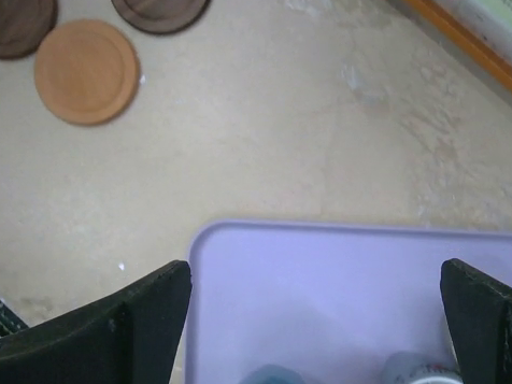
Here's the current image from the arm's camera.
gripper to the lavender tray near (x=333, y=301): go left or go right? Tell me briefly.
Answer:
Right, that's it.
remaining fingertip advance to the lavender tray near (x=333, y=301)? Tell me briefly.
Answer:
Looks like 9.6 centimeters.
